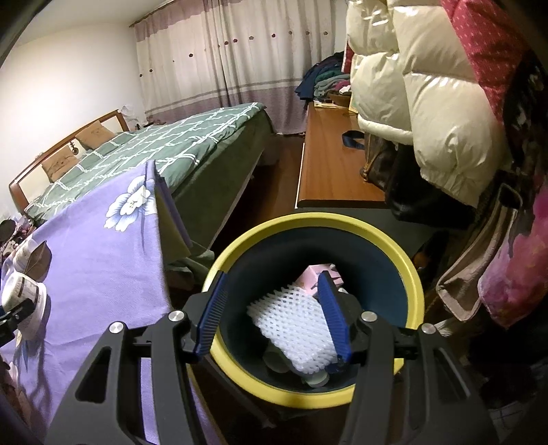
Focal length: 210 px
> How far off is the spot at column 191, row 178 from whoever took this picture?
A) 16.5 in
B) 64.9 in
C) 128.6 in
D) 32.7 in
D
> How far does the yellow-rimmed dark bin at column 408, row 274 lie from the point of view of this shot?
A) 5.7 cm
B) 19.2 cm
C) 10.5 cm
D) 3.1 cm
B
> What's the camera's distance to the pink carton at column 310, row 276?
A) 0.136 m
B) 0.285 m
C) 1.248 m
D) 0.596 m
B
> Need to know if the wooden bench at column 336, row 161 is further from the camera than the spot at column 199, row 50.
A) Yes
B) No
B
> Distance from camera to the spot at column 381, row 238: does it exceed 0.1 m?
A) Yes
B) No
A
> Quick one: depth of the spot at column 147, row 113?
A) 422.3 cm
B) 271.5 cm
B
